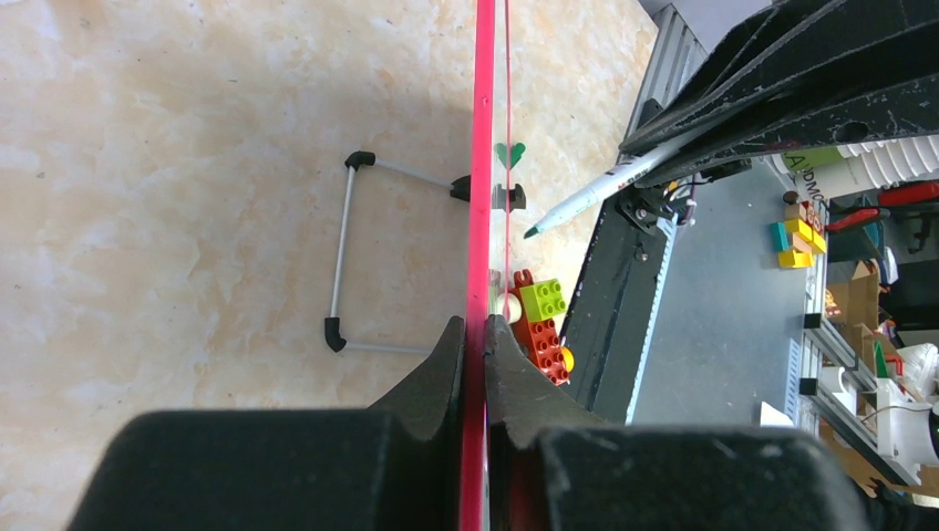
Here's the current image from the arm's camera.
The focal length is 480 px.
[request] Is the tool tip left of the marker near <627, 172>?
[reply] Yep.
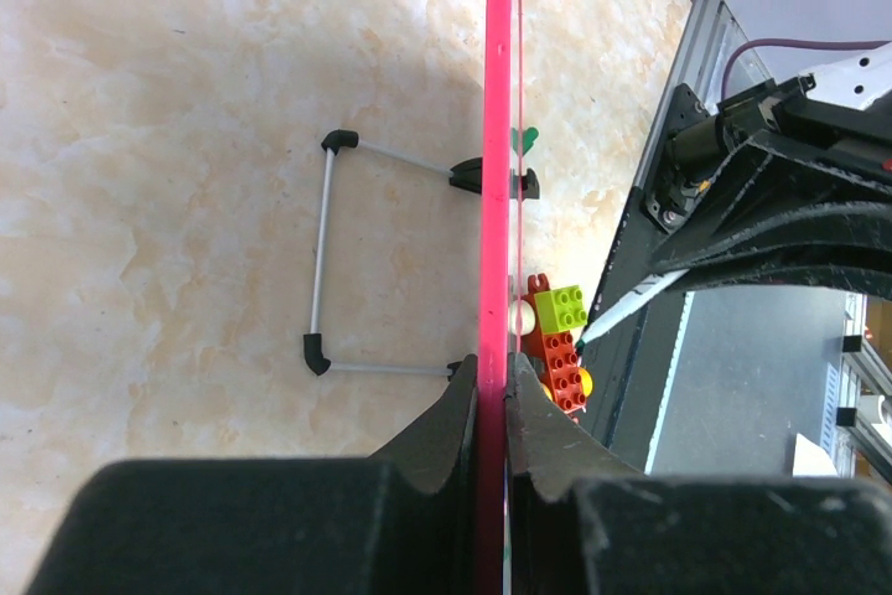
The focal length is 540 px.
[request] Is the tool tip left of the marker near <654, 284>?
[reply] Yep.
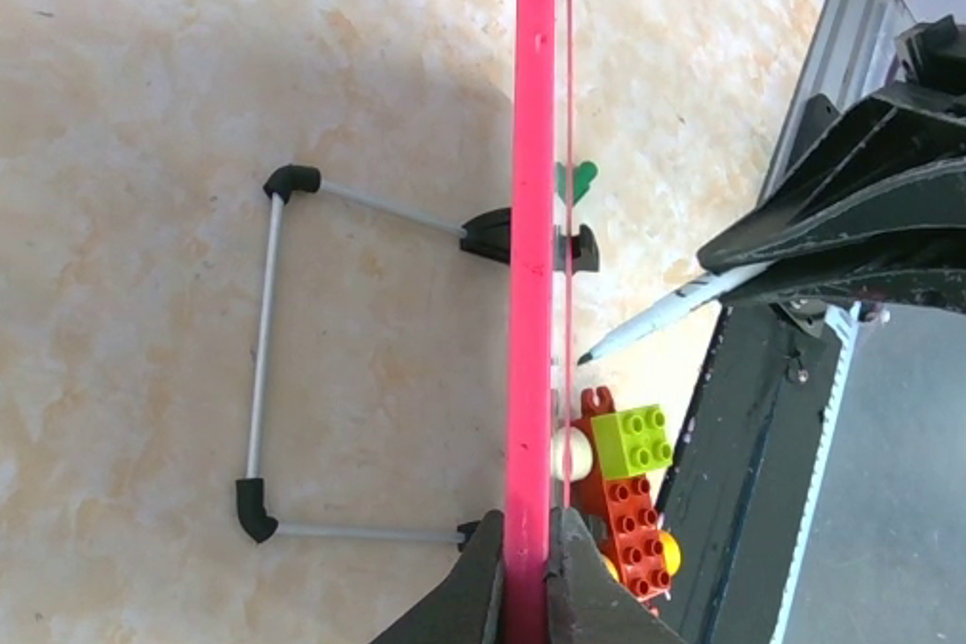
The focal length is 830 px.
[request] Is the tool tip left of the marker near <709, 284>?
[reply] Yep.
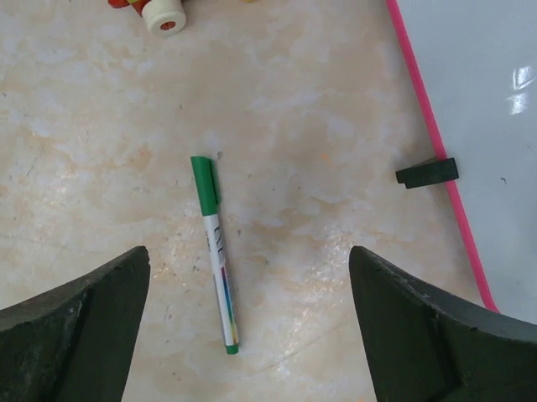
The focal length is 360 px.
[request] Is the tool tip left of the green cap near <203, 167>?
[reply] Nope.
